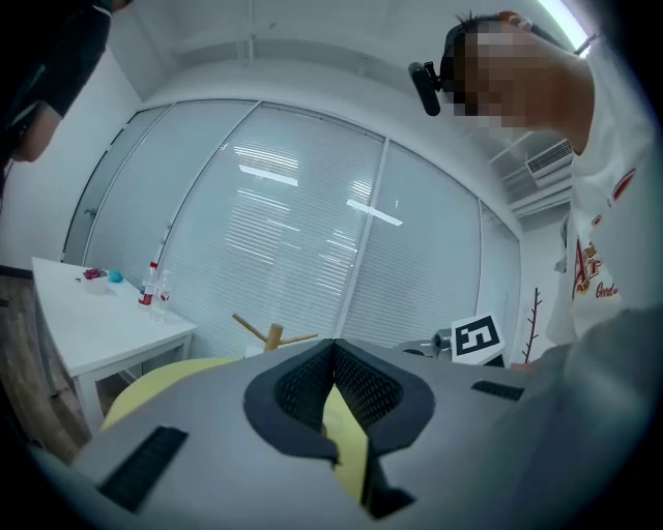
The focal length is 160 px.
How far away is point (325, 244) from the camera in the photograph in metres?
0.839

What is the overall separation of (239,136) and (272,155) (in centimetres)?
34.7

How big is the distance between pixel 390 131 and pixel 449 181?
679 millimetres

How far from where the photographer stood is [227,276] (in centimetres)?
72.1

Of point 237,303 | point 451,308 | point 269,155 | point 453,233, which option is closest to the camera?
point 237,303

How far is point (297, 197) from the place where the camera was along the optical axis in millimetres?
845

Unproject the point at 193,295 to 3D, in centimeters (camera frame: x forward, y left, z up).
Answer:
(66.9, 74.3, -16.8)

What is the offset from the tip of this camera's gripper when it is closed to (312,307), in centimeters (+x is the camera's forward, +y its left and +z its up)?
(67.3, 10.9, -17.1)

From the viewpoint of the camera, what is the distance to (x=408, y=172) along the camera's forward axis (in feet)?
3.368

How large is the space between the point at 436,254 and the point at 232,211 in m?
1.312

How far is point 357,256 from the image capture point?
2.791 ft

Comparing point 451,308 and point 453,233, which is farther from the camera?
point 453,233

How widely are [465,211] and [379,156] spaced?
899 mm

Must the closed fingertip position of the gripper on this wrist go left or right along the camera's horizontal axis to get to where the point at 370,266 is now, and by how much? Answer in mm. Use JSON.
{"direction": "right", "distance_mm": 207}

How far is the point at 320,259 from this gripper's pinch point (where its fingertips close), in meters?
0.721

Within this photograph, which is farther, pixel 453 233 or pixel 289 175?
pixel 453 233

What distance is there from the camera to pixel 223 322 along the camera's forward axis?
0.686 meters

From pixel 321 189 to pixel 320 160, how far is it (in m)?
0.230

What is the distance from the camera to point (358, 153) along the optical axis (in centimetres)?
97.1

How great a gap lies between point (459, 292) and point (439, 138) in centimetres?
157.8

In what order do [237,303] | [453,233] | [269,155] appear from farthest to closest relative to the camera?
1. [453,233]
2. [269,155]
3. [237,303]

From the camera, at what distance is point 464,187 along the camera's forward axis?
114.6cm

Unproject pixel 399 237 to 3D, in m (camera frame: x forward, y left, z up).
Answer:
(0.925, -0.419, 0.167)

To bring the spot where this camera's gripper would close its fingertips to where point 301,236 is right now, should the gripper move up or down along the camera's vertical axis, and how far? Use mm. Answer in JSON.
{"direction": "up", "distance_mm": 202}

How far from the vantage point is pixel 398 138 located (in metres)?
1.060

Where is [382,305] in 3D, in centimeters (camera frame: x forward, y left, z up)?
(84.7, -28.7, -23.6)

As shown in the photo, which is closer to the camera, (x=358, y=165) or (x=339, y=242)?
(x=339, y=242)
